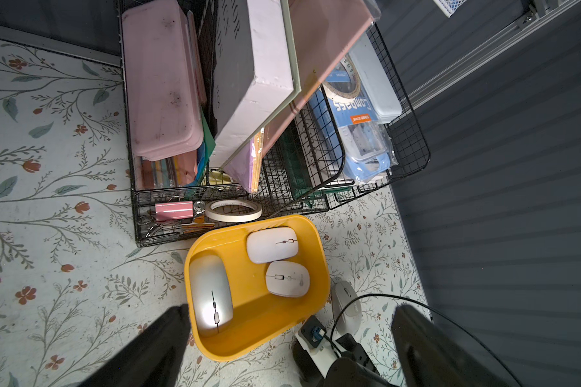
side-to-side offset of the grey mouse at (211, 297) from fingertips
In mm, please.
111mm to the left

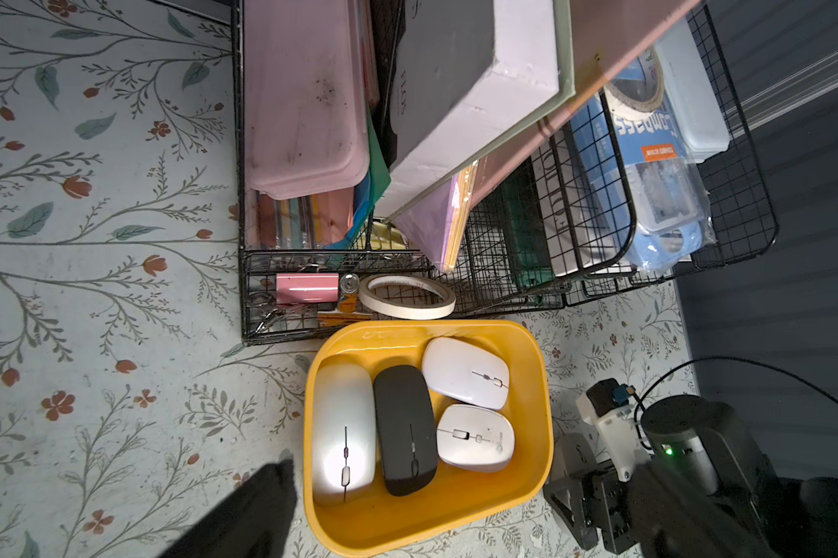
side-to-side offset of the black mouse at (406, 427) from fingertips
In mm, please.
46mm to the left

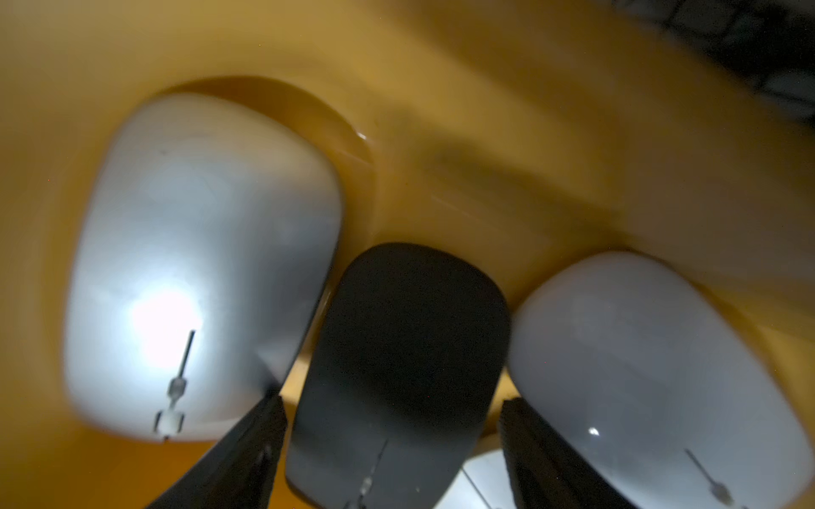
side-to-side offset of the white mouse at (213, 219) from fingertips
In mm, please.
45mm to the left

